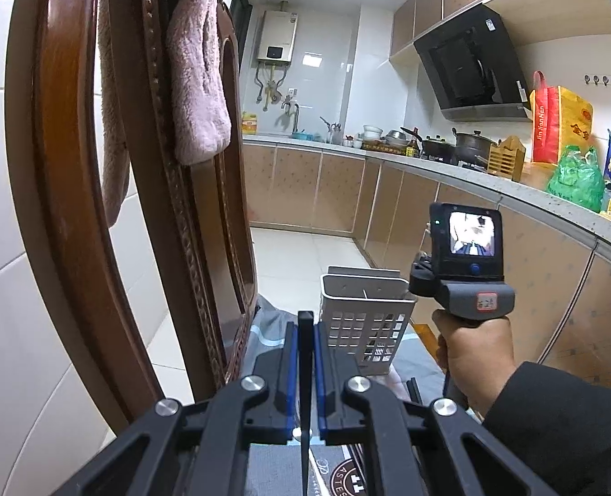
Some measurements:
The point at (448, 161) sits 1501 millimetres from the camera.
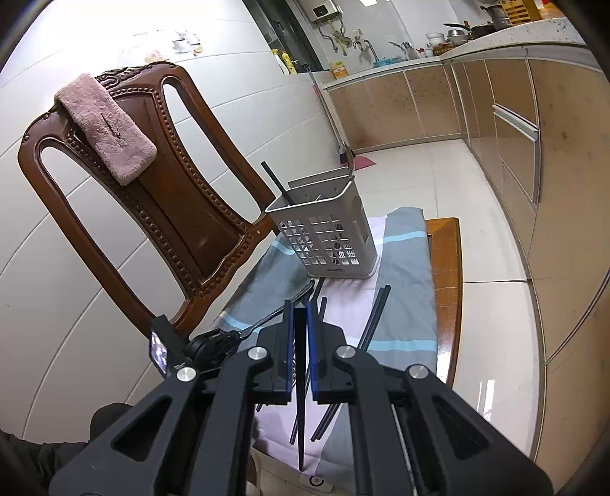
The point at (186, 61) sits 732 millimetres from the camera.
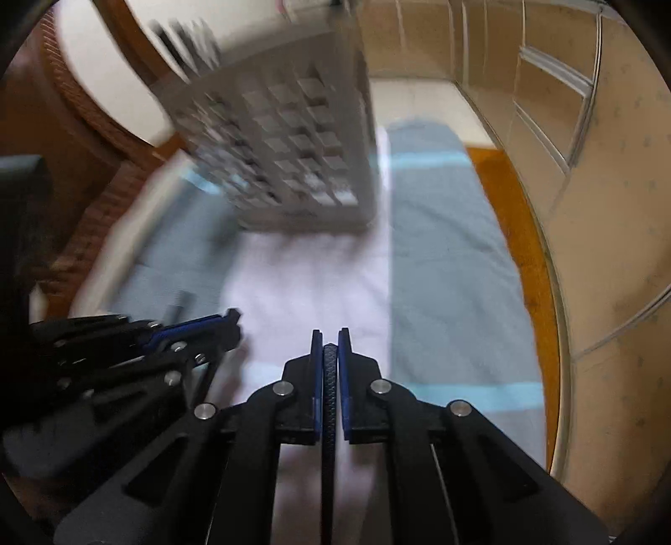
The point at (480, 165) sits 221 millimetres from the camera.
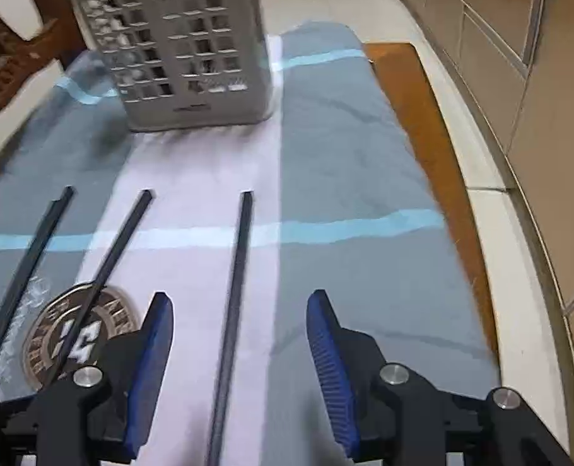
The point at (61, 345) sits 195 millimetres from the camera.
